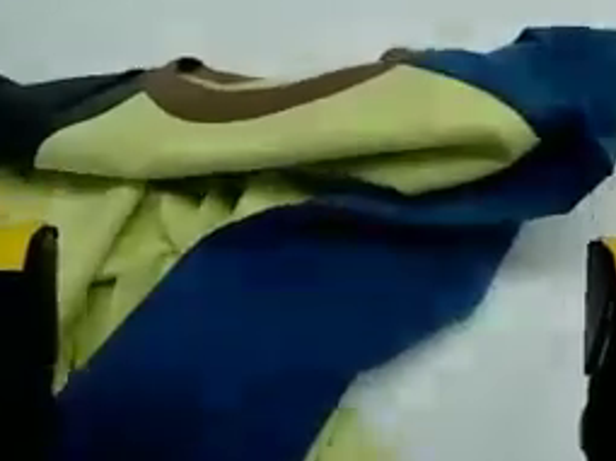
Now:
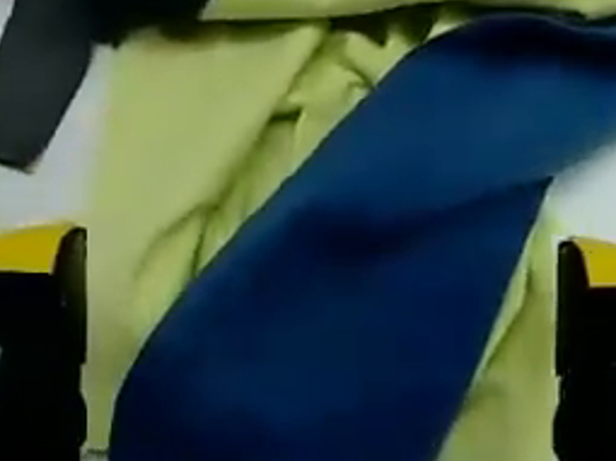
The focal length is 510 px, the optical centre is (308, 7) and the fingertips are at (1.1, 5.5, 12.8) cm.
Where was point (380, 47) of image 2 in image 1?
[194, 210]
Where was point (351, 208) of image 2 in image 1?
[129, 409]
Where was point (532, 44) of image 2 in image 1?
[343, 231]
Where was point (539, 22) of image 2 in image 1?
[347, 210]
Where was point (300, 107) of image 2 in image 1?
[115, 276]
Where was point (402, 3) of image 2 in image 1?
[212, 171]
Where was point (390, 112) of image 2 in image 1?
[181, 305]
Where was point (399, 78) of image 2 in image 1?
[196, 265]
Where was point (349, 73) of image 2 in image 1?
[161, 241]
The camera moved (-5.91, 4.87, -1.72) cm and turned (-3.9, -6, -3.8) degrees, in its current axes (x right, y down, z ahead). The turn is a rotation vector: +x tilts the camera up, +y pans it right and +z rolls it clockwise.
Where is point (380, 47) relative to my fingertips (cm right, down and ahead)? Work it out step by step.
Match in image 1: (194, 210)
Lens distortion: large, but it has little effect on this depth
Corrected for the turn = (194, 210) rotated by (3.9, 6, 3.8) degrees = (240, 162)
Shift in x = 240 - 380 = -140 px
Pixels from centre = 240 - 308 = -68 px
Depth = (focal length * move right - pixels from centre * move ahead) / shift = (510 * (-5.91) - (-68) * (-1.72)) / (-140) = (-3014.1 - 116.96) / (-140) = -3131.06 / (-140) = 22.4 cm
Right of the camera = (x - centre x) * depth / focal length = (380 - 308) * 22.4 / 510 = 3.2 cm
Down from the camera = (y - centre y) * depth / focal length = (47 - 7) * 22.4 / 510 = 1.8 cm
Offset = (right, down, depth) - fingertips = (3.2, 1.8, 22.4) - (1.1, 5.5, 12.8) = (2.1, -3.7, 9.6) cm
Between the fingers? no
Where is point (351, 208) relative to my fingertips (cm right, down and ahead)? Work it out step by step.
Match in image 1: (129, 409)
Lens distortion: too large to triangulate
Depth: about 13.8 cm
Right of the camera: about 1.2 cm
Down from the camera: about 5.8 cm
Offset = (right, down, depth) - fingertips = (1.2, 5.8, 13.8) - (1.1, 5.5, 12.8) = (0.1, 0.3, 1.0) cm
Between the fingers? maybe
